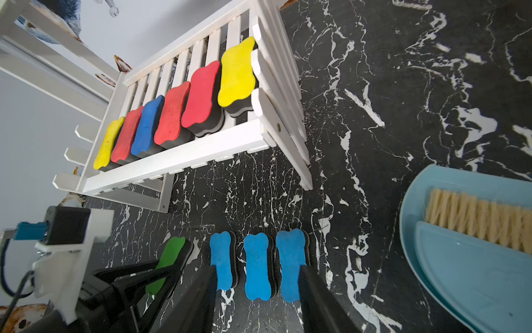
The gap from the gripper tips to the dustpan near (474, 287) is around 19 centimeters.
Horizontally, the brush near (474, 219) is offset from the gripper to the right.
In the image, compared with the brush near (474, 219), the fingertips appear lower.
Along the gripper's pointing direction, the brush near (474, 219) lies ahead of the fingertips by 7 centimeters.
